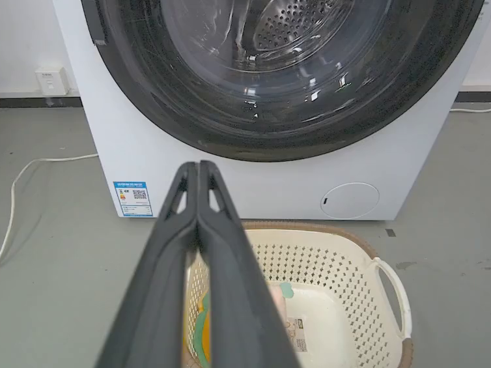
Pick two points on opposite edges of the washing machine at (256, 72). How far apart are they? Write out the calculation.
True size ~ 59.8 cm
Opposite edges: (70, 72), (466, 72)
Size in the image = 466 - 70 = 396 px
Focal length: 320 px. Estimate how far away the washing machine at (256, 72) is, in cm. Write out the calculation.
Distance from the camera = focal length * true size / size in the image = 320 * 59.8 / 396 = 48.3 cm
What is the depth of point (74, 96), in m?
1.17
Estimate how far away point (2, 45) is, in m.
1.07
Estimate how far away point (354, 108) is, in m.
0.46
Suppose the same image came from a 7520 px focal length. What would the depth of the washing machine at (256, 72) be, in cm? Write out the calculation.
Distance from the camera = focal length * true size / size in the image = 7520 * 59.8 / 396 = 1135.6 cm
